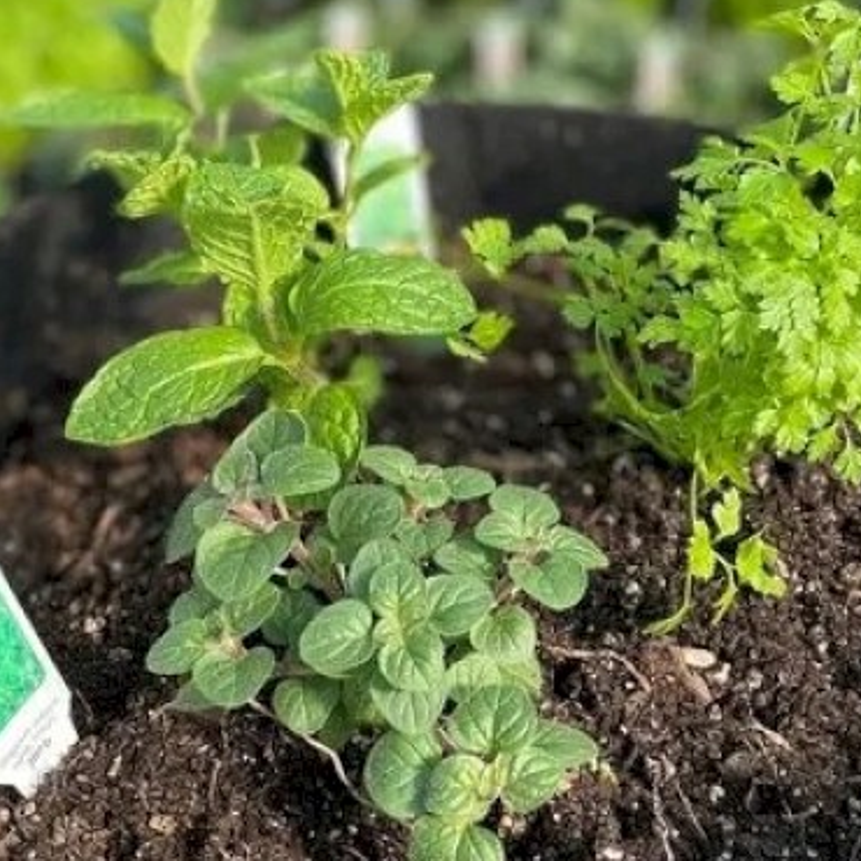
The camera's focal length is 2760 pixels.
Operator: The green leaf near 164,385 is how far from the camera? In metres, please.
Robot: 0.945 m.
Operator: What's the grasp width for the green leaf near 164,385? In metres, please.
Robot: 0.032 m.
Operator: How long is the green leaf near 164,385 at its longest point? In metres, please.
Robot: 0.071 m.
